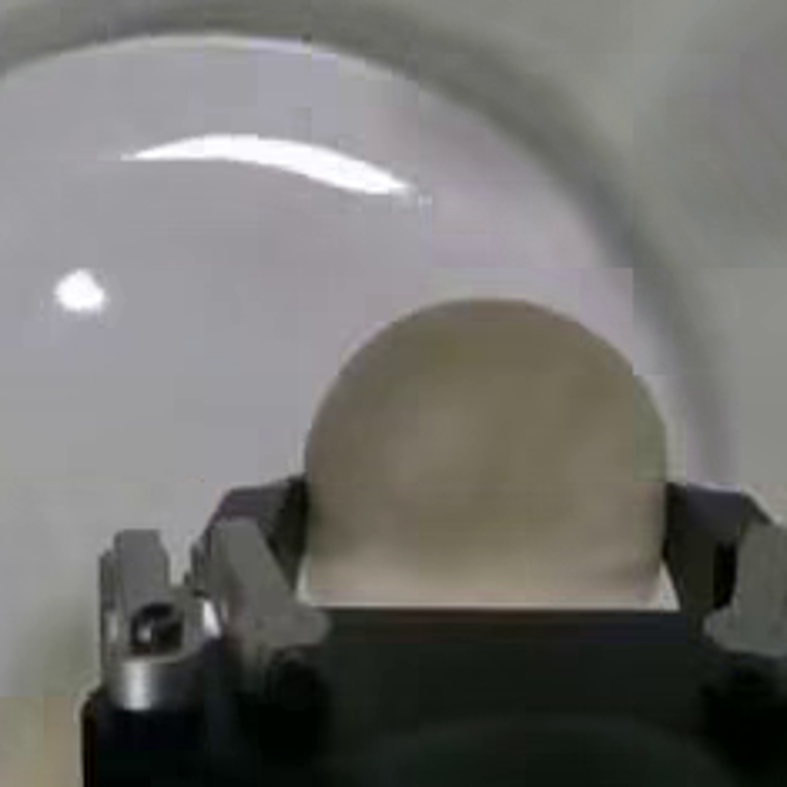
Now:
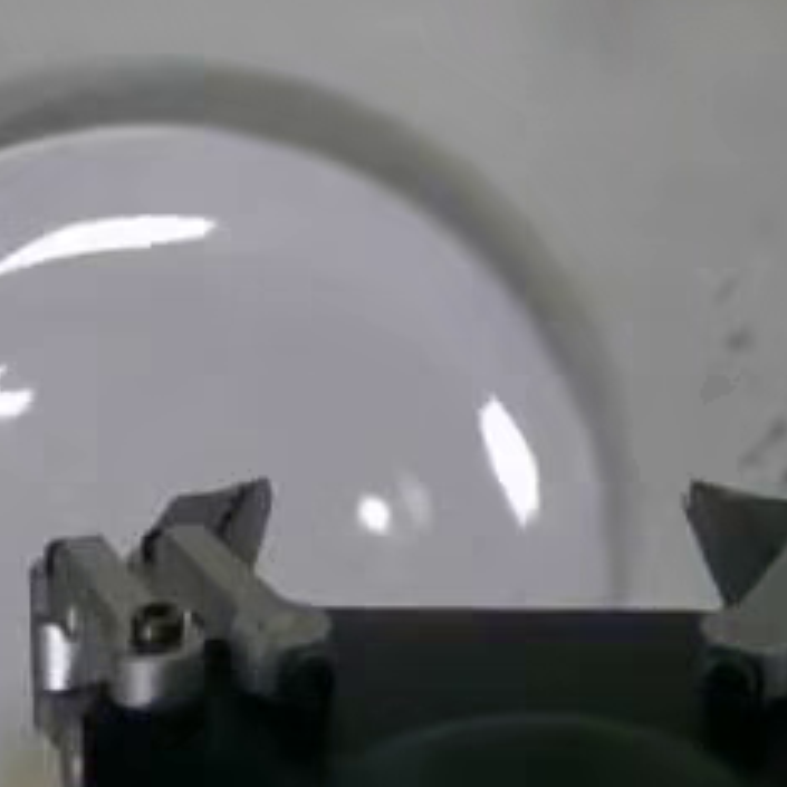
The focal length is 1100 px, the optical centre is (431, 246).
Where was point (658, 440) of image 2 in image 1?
[765, 479]
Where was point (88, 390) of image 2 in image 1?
[179, 309]
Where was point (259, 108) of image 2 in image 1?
[417, 50]
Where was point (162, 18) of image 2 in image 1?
out of view
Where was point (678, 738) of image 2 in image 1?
on the gripper
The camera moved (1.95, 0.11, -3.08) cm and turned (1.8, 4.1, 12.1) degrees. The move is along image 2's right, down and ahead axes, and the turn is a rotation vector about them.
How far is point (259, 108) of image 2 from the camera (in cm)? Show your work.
Match in image 1: (417, 50)
Lens distortion: small
With the camera's turn undone = (417, 50) rotated by (-1.8, -4.1, -12.1) degrees = (302, 100)
Shift in x = 302 - 259 = 43 px
Pixels from centre = 302 - 431 = -129 px
Depth = (focal length * move right - pixels from centre * move ahead) / shift = (1100 * 1.95 - (-129) * (-3.08)) / 43 = (2145 - 397.32) / 43 = 1747.68 / 43 = 40.6 cm
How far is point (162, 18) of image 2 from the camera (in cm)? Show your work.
Match in image 1: out of view, so can't triangulate
Estimated depth: about 39.2 cm
